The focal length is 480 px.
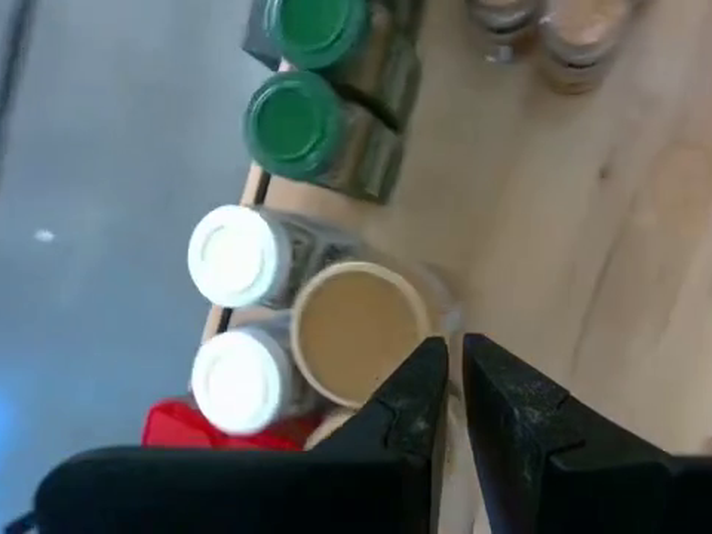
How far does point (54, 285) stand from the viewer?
1.46 metres

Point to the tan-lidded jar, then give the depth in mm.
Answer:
(359, 330), 184 mm

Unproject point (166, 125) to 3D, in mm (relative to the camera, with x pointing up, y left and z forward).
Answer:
(373, 493, 1320)

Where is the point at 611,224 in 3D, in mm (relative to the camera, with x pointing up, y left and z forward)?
(27, -163, 290)

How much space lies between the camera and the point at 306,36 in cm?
19.0

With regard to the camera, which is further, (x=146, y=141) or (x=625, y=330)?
(x=146, y=141)

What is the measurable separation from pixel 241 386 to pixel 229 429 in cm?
2.0

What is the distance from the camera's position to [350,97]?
0.22 m

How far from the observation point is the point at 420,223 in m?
0.28

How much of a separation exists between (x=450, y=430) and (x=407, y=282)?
14.2cm

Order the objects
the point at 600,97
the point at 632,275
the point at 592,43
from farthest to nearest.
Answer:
the point at 632,275 → the point at 600,97 → the point at 592,43

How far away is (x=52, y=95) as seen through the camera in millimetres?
1446

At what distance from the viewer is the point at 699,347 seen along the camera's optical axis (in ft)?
0.90

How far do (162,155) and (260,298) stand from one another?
1257 millimetres

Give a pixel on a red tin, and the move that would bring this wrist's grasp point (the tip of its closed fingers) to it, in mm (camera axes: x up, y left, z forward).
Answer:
[187, 424], offset (-59, 104, 139)

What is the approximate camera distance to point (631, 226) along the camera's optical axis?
11.26 inches

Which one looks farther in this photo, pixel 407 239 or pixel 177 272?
pixel 177 272

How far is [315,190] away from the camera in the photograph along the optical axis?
11.97 inches

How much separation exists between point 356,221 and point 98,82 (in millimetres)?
1387
